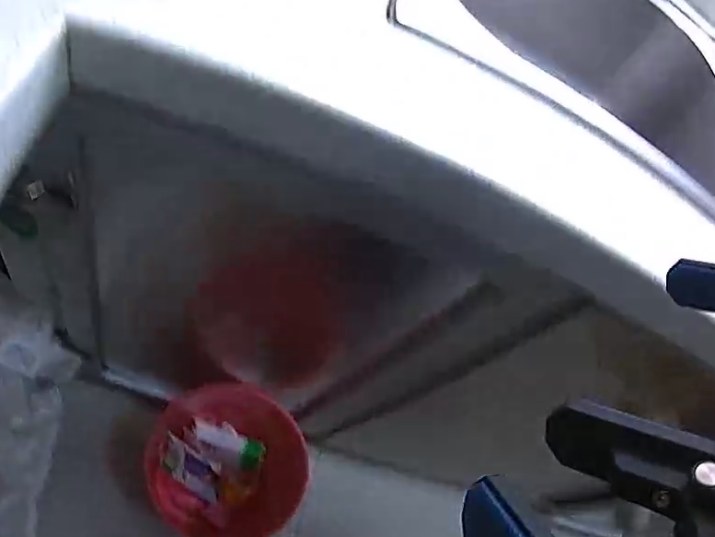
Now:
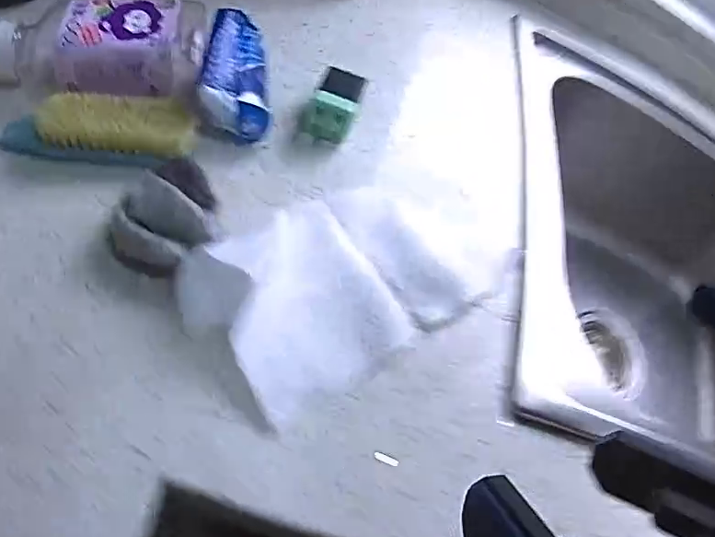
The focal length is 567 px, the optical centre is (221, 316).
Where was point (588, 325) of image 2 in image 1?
hidden
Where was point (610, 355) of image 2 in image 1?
hidden
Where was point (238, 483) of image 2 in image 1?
[135, 20]
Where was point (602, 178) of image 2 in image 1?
out of view
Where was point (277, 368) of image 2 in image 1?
out of view
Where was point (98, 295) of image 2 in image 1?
out of view
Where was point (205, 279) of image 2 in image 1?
out of view
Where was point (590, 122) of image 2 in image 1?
out of view
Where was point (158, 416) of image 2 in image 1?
out of view
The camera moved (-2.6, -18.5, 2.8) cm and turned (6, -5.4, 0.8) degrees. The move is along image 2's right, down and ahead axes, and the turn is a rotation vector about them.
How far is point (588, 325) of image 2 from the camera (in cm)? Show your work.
Match in image 1: hidden, so can't triangulate
Depth ≈ 51.7 cm
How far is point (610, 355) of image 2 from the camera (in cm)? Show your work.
Match in image 1: hidden, so can't triangulate
Depth ≈ 51.0 cm
